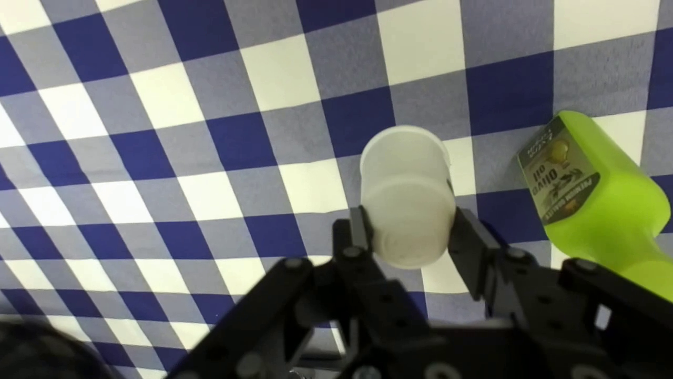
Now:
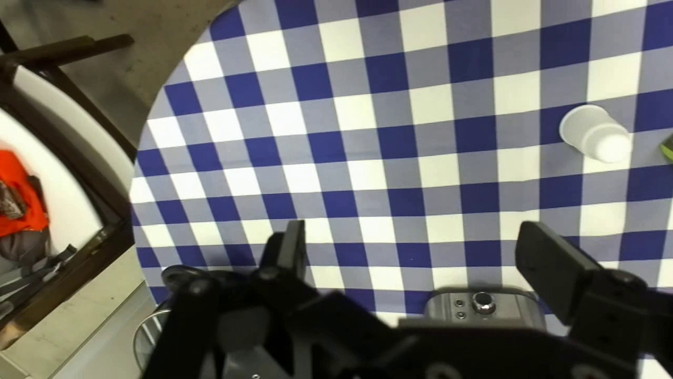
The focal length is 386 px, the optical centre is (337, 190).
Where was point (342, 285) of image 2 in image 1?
[148, 342]
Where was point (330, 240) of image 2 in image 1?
[112, 287]
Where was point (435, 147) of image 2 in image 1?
[195, 164]
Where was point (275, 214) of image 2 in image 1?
[38, 253]
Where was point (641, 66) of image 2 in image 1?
[457, 22]
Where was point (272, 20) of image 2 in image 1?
out of view
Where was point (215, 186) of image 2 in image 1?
out of view
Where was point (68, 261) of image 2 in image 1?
out of view
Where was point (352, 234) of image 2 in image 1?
[135, 281]
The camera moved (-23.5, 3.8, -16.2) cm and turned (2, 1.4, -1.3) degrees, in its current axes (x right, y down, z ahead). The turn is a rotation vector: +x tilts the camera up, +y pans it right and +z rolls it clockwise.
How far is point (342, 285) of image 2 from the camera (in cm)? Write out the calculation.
In image 1: (148, 342)
Lens distortion: small
Without the rotation = (148, 342) rotated by (-2, -1.4, 1.3) degrees = (130, 355)
Parallax in x = 130 − 342 = -212 px
Pixels from centre = 130 − 337 = -207 px
Depth = (focal length × move right − pixels from centre × move ahead) / parallax = (386 × (-23.5) − (-207) × (-16.2)) / (-212) = (-9071 − 3353.4) / (-212) = -12424.4 / (-212) = 58.6 cm
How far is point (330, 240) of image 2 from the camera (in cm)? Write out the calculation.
In image 1: (112, 287)
Lens distortion: small
Without the rotation = (112, 287) rotated by (-2, -1.4, 1.3) degrees = (95, 298)
Parallax in x = 95 − 330 = -235 px
Pixels from centre = 95 − 337 = -242 px
Depth = (focal length × move right − pixels from centre × move ahead) / parallax = (386 × (-23.5) − (-242) × (-16.2)) / (-235) = (-9071 − 3920.4) / (-235) = -12991.4 / (-235) = 55.3 cm
